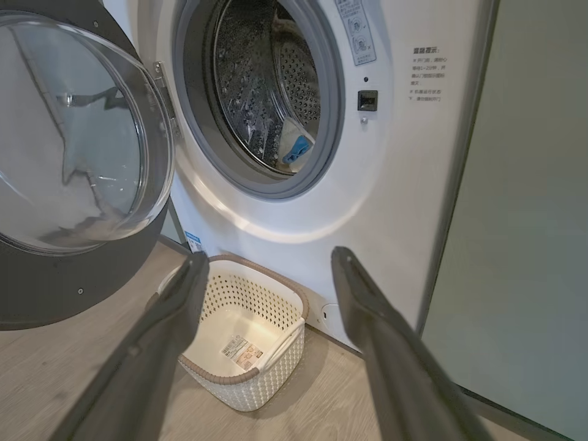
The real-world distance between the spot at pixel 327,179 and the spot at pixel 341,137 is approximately 2.5 inches.
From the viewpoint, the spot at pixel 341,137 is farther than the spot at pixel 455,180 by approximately 2.6 inches.
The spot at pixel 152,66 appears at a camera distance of 19.4 inches.
